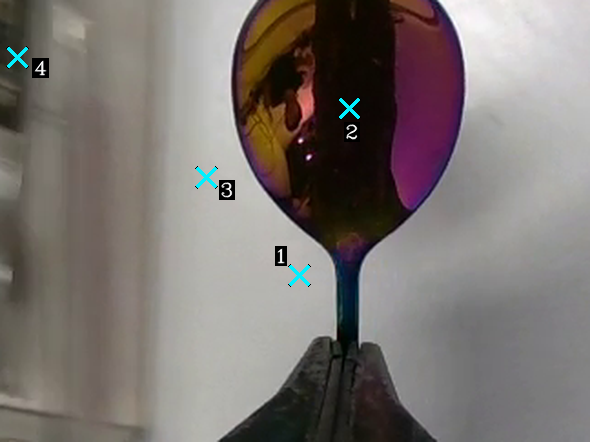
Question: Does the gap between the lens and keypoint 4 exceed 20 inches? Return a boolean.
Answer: False

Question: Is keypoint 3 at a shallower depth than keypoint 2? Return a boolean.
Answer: False

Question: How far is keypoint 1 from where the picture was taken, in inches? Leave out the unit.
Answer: 9.6

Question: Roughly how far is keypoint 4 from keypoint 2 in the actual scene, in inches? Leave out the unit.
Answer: 6.7

